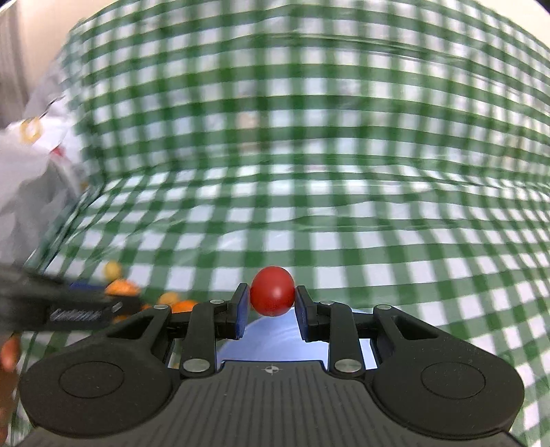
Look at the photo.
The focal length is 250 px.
Query: closest to cam between the red tomato at <272, 291> and the spot at pixel <303, 54>?
a. the red tomato at <272, 291>
b. the spot at pixel <303, 54>
Result: a. the red tomato at <272, 291>
Query: Depth reading at the spot at pixel <62, 250>?
a. 32.0 centimeters
b. 50.1 centimeters
Result: a. 32.0 centimeters
Query: Say the depth of the spot at pixel <277, 268>.
a. 3.3 centimeters
b. 31.3 centimeters
c. 14.8 centimeters
d. 7.0 centimeters
Result: c. 14.8 centimeters
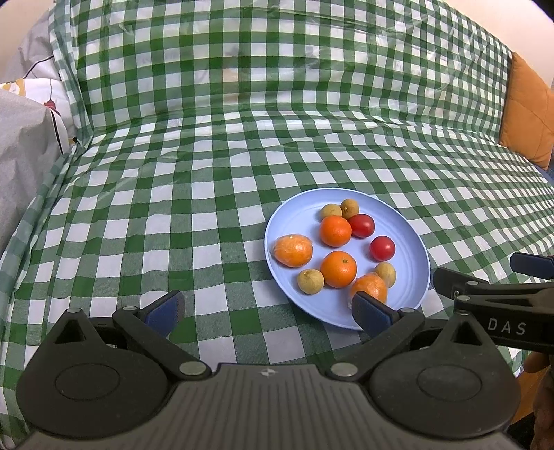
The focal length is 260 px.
Query: closest to cam between the spot at pixel <143, 167> and the light blue plate at <409, 256>?
a. the spot at pixel <143, 167>
b. the light blue plate at <409, 256>
Result: b. the light blue plate at <409, 256>
Query: Depth reading at the checked cloth at <173, 207>?
a. 33.0 centimeters
b. 17.1 centimeters
Result: a. 33.0 centimeters
Query: Say the depth of the spot at pixel <342, 184>.
a. 38.1 centimeters
b. 26.3 centimeters
c. 79.8 centimeters
d. 55.1 centimeters
Result: a. 38.1 centimeters
